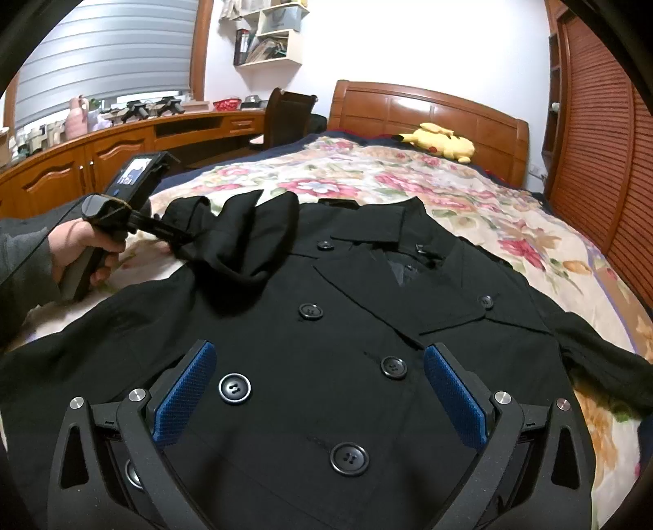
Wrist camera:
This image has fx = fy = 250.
Prompt: Hey, which is nearer the camera, pixel column 269, row 459 or pixel column 395, row 142?
Response: pixel column 269, row 459

Prompt: What is the distance between the camera and pixel column 503, row 355 (mm)? A rough figure will do.
Response: 185 millimeters

Prompt: Distance of pixel column 392, row 286 relative to pixel column 311, row 396 (mm)? A rough figure will do.
Response: 165 millimeters

Prompt: Between pixel column 311, row 396 and pixel column 356, row 60, what's closest to the camera?
Response: pixel column 311, row 396

Prompt: How far is pixel column 141, row 276 from me, looking through this camera (mm)? A rough figure will do.
Response: 270 millimeters

Prompt: How much distance separates the camera from pixel column 392, row 286 (mm)? A rough figure will do.
Response: 280 millimeters

